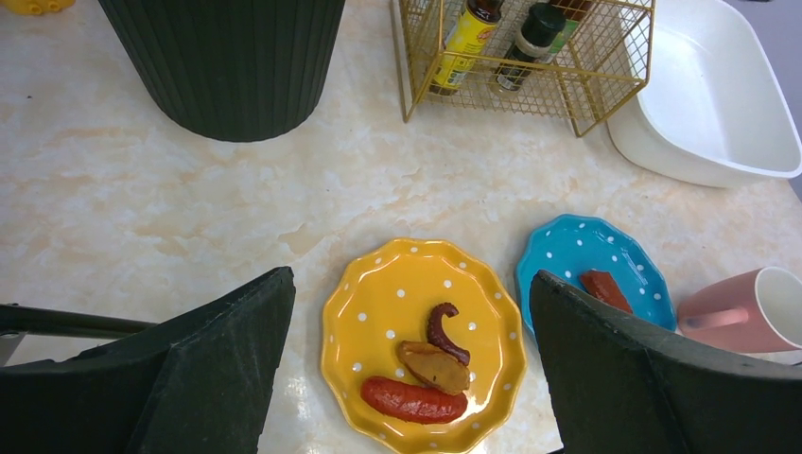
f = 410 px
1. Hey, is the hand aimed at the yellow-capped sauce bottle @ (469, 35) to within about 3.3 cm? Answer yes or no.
No.
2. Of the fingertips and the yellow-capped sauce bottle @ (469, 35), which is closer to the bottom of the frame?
The fingertips.
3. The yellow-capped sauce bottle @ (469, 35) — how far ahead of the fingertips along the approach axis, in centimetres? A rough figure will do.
32 cm.
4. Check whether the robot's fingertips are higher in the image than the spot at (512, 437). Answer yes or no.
Yes.
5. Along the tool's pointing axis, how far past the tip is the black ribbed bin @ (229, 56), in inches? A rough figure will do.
8 in.
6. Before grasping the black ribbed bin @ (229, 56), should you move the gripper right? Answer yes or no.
No.
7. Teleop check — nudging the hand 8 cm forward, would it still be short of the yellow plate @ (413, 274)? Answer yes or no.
Yes.
